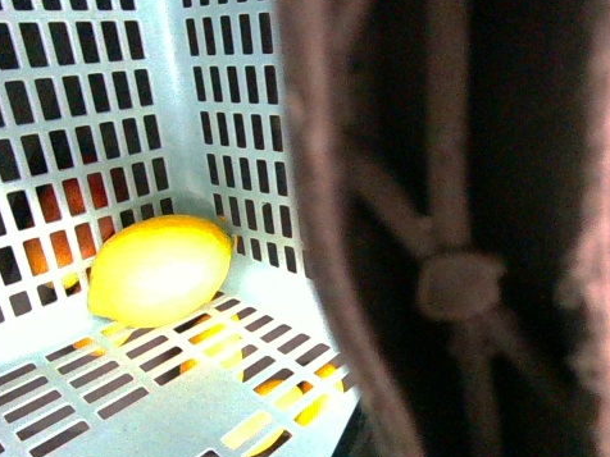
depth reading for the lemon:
29.2 centimeters
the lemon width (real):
7.9 centimeters
